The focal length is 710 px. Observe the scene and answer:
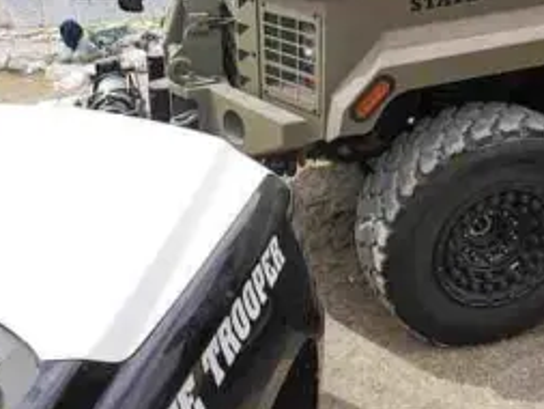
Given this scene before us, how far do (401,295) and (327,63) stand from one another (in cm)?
94

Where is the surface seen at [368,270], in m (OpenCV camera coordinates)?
(0.38, 0.25, 2.82)

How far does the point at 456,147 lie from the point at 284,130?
2.13 feet

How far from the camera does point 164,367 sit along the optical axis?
1.26 metres

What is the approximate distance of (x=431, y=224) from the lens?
2.71 meters

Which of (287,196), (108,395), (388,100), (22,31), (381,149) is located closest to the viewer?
(108,395)

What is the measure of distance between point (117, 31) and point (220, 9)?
620cm

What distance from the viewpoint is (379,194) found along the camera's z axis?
2749 millimetres

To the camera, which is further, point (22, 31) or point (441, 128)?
point (22, 31)

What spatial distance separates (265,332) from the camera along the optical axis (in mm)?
1540

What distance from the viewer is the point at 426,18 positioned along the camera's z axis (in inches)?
102

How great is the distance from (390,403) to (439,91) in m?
1.25

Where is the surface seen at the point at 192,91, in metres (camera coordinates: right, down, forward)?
(-0.36, -0.51, 3.17)

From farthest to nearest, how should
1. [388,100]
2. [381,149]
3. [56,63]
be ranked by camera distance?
[56,63], [381,149], [388,100]

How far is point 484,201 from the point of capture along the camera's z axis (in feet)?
9.02

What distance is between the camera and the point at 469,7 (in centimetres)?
262

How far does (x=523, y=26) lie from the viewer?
261 cm

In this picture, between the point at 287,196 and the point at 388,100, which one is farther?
the point at 388,100

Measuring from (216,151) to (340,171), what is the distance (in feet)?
8.60

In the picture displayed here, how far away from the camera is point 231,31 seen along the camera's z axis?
3155mm

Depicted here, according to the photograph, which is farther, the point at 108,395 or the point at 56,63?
the point at 56,63

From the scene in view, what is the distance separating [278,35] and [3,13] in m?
10.7

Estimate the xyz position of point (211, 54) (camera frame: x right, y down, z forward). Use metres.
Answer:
(-0.28, -0.70, 3.24)
